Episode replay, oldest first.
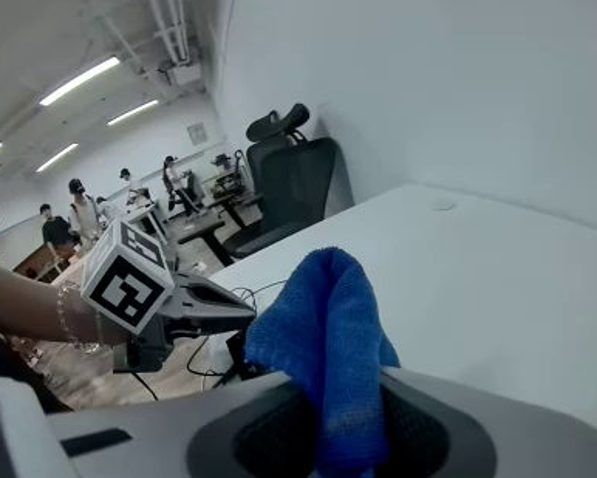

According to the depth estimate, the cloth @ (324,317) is 4 in from the camera.
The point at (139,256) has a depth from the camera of 8 in.
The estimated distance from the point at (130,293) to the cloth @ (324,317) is 8 in.
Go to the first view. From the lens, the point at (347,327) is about 4 in away.
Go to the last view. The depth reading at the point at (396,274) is 13 in.
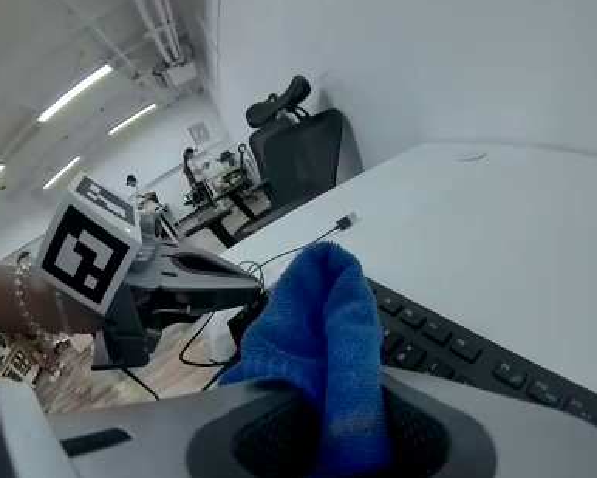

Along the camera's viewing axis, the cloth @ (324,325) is 4 in out.
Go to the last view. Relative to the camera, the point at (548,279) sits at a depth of 5 in.
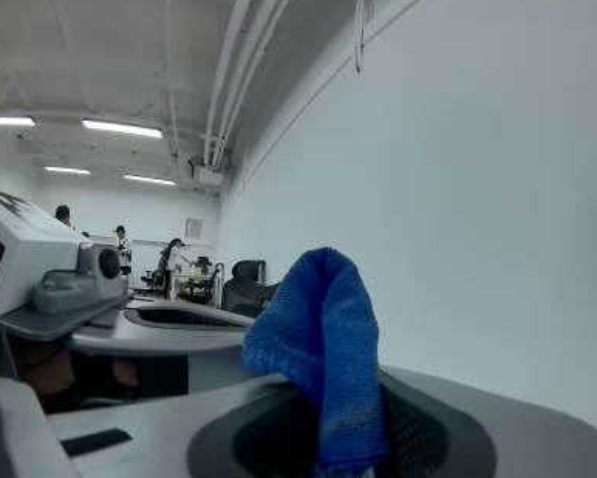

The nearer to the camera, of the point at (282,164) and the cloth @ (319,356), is the cloth @ (319,356).
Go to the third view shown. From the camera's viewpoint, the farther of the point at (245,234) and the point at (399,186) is the point at (245,234).
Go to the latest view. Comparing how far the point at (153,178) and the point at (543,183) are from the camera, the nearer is the point at (543,183).
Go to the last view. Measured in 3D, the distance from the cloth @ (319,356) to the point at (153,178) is 234 in.
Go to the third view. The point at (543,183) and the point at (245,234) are 100 in apart.
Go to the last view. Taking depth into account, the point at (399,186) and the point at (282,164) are 48 in apart.
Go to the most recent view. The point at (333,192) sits 37 in from the camera.
